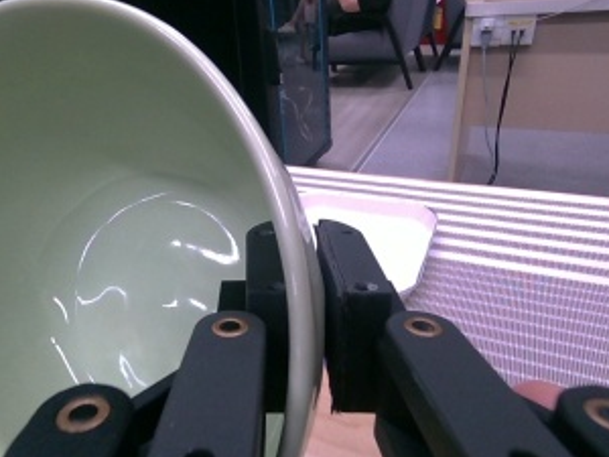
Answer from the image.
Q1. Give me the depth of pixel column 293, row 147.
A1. Around 183.2 centimeters

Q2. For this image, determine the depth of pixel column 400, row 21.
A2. Around 297.4 centimeters

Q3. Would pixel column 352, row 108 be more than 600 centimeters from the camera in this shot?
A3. No

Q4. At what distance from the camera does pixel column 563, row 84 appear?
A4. Around 138.6 centimeters

